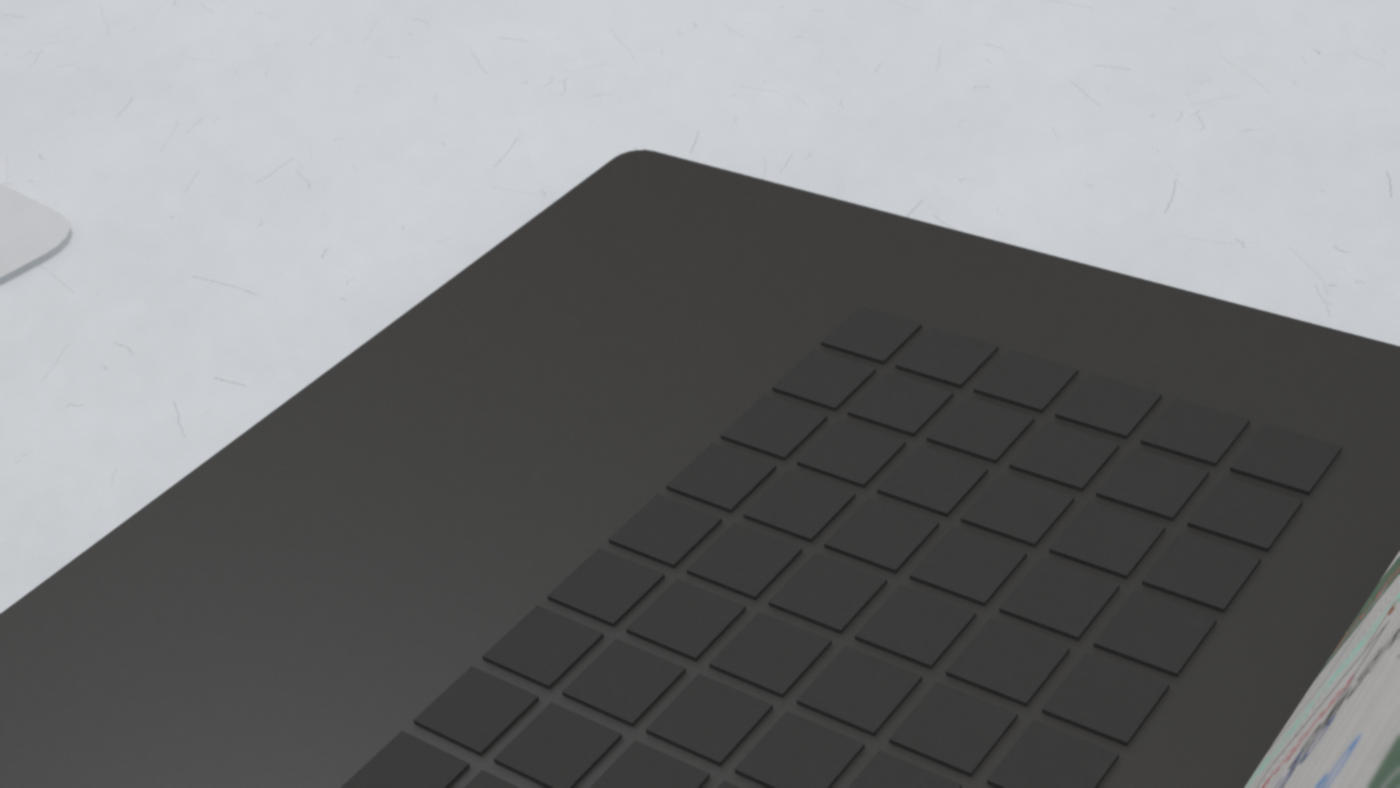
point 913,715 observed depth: 14.1 in.
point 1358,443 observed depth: 16.0 in.
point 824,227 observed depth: 19.5 in.
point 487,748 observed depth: 14.3 in.
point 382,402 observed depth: 17.9 in.
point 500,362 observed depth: 18.2 in.
